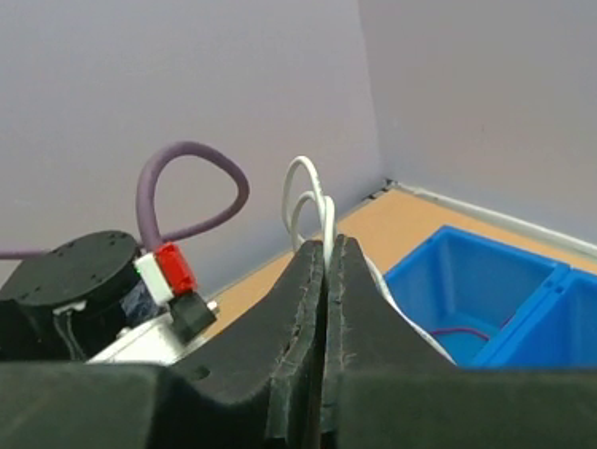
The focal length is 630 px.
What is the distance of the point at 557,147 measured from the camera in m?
0.762

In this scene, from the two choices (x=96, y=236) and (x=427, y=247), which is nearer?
(x=96, y=236)

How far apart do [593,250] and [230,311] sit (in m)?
0.472

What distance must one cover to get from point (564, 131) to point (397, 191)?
0.317m

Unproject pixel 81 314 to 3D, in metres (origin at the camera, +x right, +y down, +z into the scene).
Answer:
(-0.091, 0.038, 0.280)

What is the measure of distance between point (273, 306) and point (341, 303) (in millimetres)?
11

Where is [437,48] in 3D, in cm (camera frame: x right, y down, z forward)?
(19.2, -24.4, 84.4)

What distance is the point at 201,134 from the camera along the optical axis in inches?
32.83

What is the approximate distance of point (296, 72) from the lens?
0.894 metres

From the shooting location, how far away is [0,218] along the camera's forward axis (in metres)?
0.720

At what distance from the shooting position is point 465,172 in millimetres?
915

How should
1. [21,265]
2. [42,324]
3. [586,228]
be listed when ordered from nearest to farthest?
1. [42,324]
2. [21,265]
3. [586,228]

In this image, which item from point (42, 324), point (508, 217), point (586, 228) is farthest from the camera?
point (508, 217)

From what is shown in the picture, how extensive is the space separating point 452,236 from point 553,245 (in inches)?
8.91

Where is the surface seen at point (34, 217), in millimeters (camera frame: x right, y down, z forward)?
(-298, -9, 742)

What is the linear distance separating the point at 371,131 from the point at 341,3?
0.214 meters

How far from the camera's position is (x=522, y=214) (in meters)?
0.863

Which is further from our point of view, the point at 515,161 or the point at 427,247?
the point at 515,161

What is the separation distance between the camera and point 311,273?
0.119m

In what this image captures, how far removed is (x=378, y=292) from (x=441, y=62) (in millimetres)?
803

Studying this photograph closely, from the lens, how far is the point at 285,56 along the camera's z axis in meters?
0.875

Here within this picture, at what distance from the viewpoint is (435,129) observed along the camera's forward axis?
0.923 metres

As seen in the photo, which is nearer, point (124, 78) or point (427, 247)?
point (427, 247)
